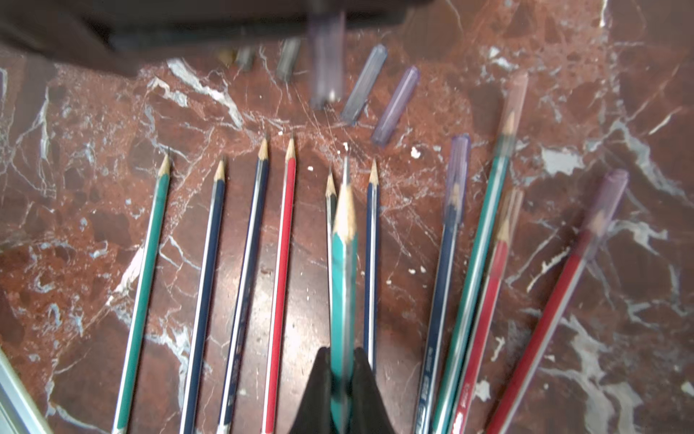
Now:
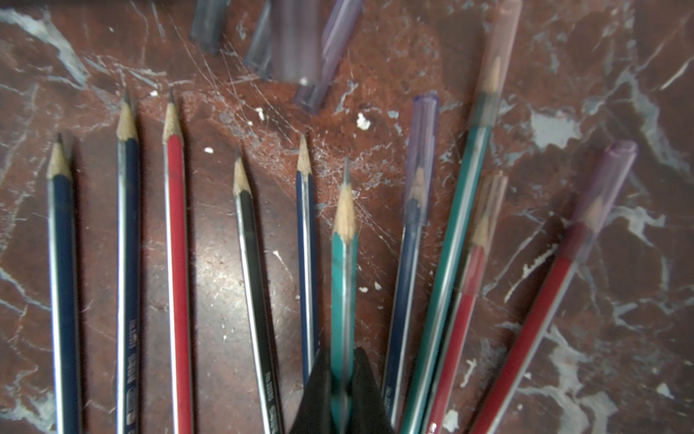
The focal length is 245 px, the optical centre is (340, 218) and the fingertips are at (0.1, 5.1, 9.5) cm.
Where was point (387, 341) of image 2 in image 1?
[429, 314]
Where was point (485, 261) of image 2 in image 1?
[507, 253]
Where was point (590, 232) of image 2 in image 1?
[594, 236]
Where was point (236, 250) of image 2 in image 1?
[323, 235]
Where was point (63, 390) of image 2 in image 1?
[198, 326]
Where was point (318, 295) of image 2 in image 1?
[378, 273]
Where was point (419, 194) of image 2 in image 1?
[455, 201]
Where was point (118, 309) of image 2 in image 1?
[240, 270]
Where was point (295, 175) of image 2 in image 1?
[366, 186]
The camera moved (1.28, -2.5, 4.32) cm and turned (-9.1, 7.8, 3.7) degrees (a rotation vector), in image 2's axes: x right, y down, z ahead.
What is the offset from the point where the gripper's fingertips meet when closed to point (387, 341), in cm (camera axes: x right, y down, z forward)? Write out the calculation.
Match in image 1: (429, 314)
Lens distortion: small
Without the rotation = (429, 314) rotated by (9.1, -7.8, -3.7) degrees = (394, 264)
Parallax in y = 264 - 341 = -77 px
Pixels from centre = 264 - 218 = 46 px
Depth = (focal length × move down - pixels from centre × move ahead) / parallax = (245 × (-2.5) - 46 × 4.32) / (-77) = (-612.5 - 198.72) / (-77) = -811.22 / (-77) = 10.5 cm
Right of the camera ≈ 2.0 cm
Down from the camera ≈ 4.9 cm
Offset = (right, down, depth) - fingertips = (2.0, 4.9, 10.5) - (0.1, 5.1, 9.5) = (1.9, -0.2, 1.0) cm
Between the fingers? maybe
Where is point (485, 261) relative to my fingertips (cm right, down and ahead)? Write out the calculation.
Match in image 1: (507, 253)
Lens distortion: small
Without the rotation = (507, 253) rotated by (9.1, -7.8, -3.7) degrees = (462, 204)
Parallax in y = 204 - 261 = -57 px
Pixels from centre = 204 - 218 = -14 px
Depth = (focal length × move down - pixels from centre × move ahead) / parallax = (245 × (-2.5) - (-14) × 4.32) / (-57) = (-612.5 - (-60.48)) / (-57) = -552.02 / (-57) = 9.7 cm
Right of the camera = (x - centre x) × depth / focal length = (485 - 340) × 9.7 / 245 = 5.7 cm
Down from the camera = (y - centre y) × depth / focal length = (261 - 218) × 9.7 / 245 = 1.7 cm
Offset = (right, down, depth) - fingertips = (5.7, 1.7, 9.7) - (0.1, 5.1, 9.5) = (5.6, -3.4, 0.2) cm
Between the fingers? no
